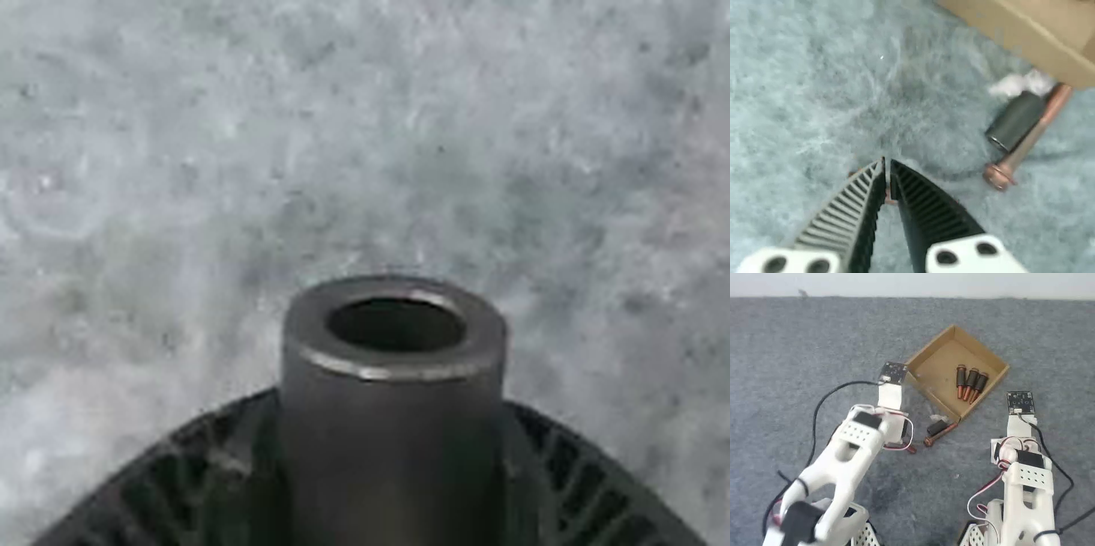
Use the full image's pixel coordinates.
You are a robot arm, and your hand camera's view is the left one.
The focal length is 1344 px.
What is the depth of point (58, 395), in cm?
14.3
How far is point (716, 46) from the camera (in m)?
0.148
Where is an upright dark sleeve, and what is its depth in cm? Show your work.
Location: (387, 403)
Edges: (291, 497), (501, 505)
Size in the image = √((501 − 291)² + (505 − 497)²) = 210 px
Real size ≈ 1.8 cm
Depth = focal length × real size ÷ size in the image = 1344 × 1.8 ÷ 210 = 11.5 cm
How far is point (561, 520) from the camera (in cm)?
11.3
